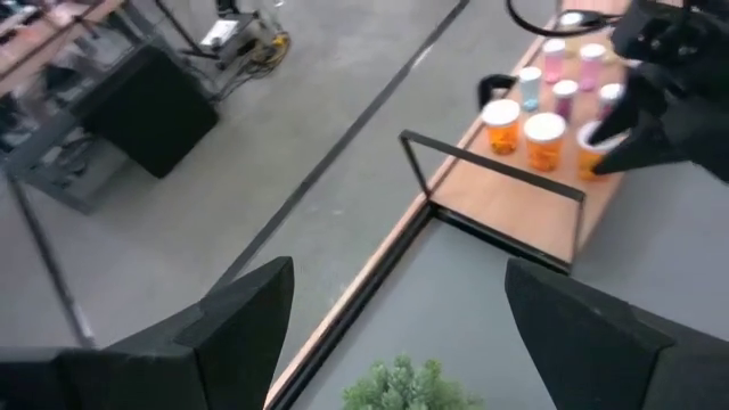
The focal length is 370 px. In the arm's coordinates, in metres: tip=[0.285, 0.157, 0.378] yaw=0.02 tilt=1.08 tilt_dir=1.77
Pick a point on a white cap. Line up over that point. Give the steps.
White cap: pixel (499, 114)
Where the gripper would land: below the image
Gap right in the image ≈ 0.091 m
Gap up in the image ≈ 0.349 m
Image right, in the arm's axes = (cos(yaw), sin(yaw)) = (cos(0.02), sin(0.02)) = (1.000, 0.020)
Image up, in the arm's axes = (-sin(yaw), cos(yaw)) = (-0.020, 1.000)
Move = gap right × image right + gap up × image up = 0.091 × (1.000, 0.020) + 0.349 × (-0.020, 1.000) = (0.084, 0.351) m
Goal = tip + move = (0.285, 0.157) + (0.084, 0.351) = (0.369, 0.508) m
Length of the move = √(0.084² + 0.351²) = 0.361 m
Lined up before the move (within 0.02 m)? 0.361 ≥ 0.02, so no
